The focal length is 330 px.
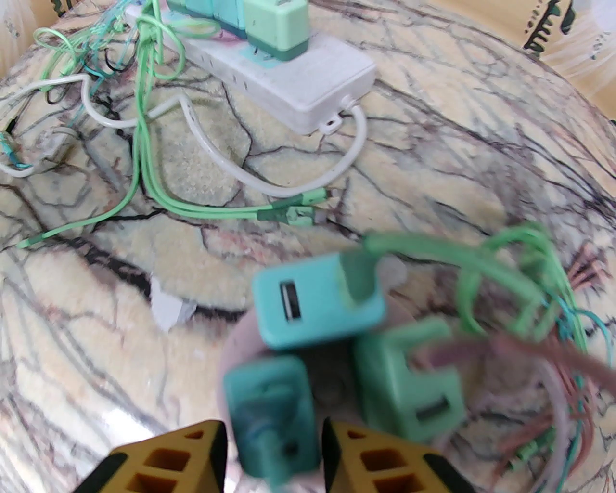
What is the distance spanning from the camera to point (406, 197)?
186 mm

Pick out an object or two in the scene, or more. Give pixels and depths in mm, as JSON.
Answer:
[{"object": "dark teal plug", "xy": [269, 404], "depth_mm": 87}]

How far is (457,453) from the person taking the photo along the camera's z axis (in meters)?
0.13

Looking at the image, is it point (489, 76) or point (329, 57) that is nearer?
point (329, 57)

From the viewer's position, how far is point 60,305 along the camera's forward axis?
0.18 metres

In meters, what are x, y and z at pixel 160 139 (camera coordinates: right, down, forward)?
(-0.084, -0.079, 0.212)

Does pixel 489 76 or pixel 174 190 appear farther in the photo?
pixel 489 76

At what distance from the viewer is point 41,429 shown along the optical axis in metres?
0.15

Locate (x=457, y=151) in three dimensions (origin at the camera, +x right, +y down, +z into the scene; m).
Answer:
(0.128, -0.070, 0.196)

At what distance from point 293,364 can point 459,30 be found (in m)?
0.38

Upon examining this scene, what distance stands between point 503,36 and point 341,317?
428 mm

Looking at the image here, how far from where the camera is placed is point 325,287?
101 millimetres

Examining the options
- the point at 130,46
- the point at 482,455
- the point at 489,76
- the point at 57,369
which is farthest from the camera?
the point at 130,46

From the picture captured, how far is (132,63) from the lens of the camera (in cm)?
24.9

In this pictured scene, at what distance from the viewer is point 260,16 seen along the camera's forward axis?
0.16m

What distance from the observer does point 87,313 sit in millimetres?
175

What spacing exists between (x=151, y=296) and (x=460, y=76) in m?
0.30

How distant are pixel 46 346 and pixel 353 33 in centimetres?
36.0
